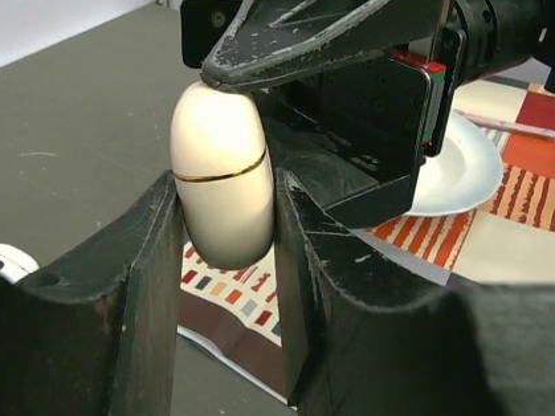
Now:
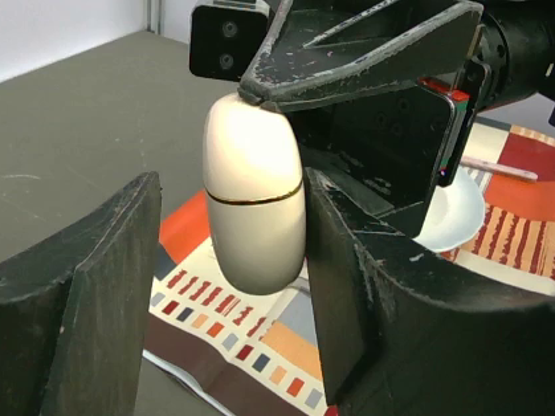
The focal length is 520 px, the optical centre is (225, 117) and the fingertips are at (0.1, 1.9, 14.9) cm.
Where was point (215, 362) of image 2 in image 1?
[234, 328]
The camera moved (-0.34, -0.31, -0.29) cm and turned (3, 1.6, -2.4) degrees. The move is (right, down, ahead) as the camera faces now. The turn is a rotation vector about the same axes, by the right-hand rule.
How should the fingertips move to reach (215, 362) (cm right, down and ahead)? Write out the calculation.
In image 1: (234, 328)
Lens distortion: small
Corrected for the turn = (234, 328) rotated by (-3, -1.6, 2.4) degrees = (210, 360)
Shift in x = 210 - 215 = -5 px, too small to triangulate
Estimated depth ~ 36.3 cm
Right of the camera ~ -0.7 cm
Down from the camera ~ 17.3 cm
From the fingertips = (right, down, depth) - fingertips = (-0.7, 17.3, 36.3) - (0.1, 1.9, 14.9) = (-0.8, 15.4, 21.4) cm
Is that point where the fingertips would close? no
